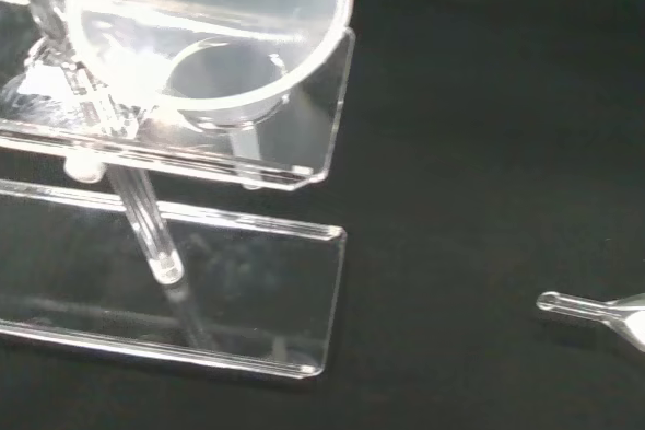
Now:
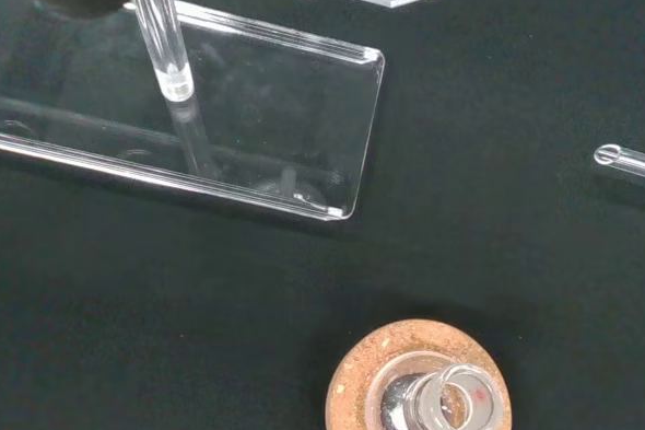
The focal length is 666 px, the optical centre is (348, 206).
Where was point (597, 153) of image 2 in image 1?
[539, 300]
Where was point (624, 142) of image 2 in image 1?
[563, 289]
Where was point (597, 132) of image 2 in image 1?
[539, 282]
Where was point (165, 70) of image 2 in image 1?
[156, 258]
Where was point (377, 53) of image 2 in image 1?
[340, 229]
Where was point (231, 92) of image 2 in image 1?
[216, 273]
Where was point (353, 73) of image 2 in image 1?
[319, 248]
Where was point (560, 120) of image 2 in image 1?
[505, 274]
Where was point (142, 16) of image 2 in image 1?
[133, 217]
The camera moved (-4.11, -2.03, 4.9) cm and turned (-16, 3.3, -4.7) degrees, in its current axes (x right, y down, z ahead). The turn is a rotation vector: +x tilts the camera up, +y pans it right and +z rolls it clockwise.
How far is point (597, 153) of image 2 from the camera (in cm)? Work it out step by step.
Same point in image 1: (539, 300)
Lens distortion: small
Corrected for the turn = (539, 300) rotated by (16, -3.3, 4.7) degrees = (497, 127)
Parallax in x = 497 - 597 = -100 px
Pixels from centre = 497 - 348 = 149 px
Depth = (focal length * move right - pixels from centre * move ahead) / parallax = (666 * (-4.11) - 149 * 4.9) / (-100) = (-2737.26 - 730.1) / (-100) = -3467.36 / (-100) = 34.7 cm
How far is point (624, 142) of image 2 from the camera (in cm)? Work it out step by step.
Same point in image 1: (563, 289)
Lens distortion: small
Corrected for the turn = (563, 289) rotated by (16, -3.3, 4.7) degrees = (522, 118)
Parallax in x = 522 - 624 = -102 px
Pixels from centre = 522 - 348 = 174 px
Depth = (focal length * move right - pixels from centre * move ahead) / parallax = (666 * (-4.11) - 174 * 4.9) / (-102) = (-2737.26 - 852.6) / (-102) = -3589.86 / (-102) = 35.2 cm
